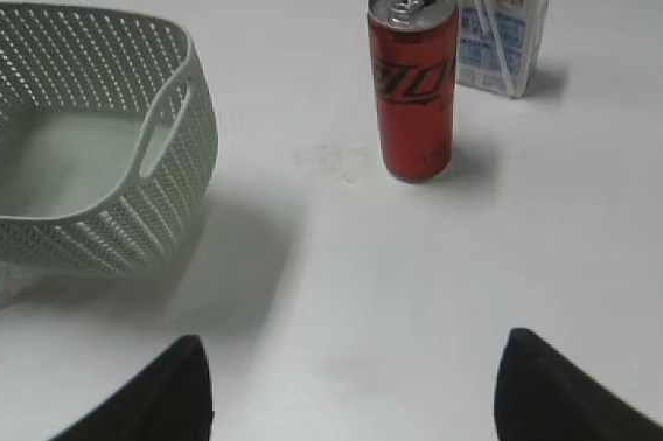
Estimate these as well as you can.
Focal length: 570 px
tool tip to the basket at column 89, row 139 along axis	33.9 cm
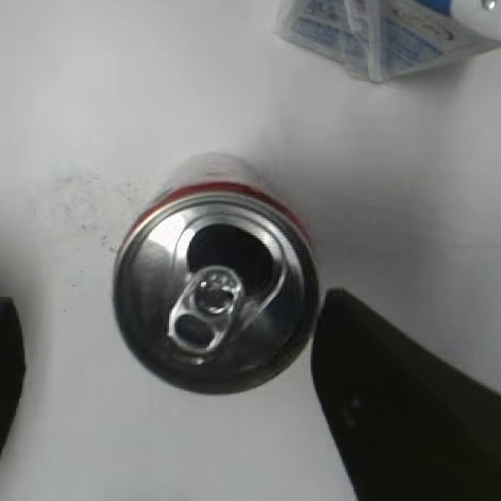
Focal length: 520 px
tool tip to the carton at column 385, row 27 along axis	9.4 cm
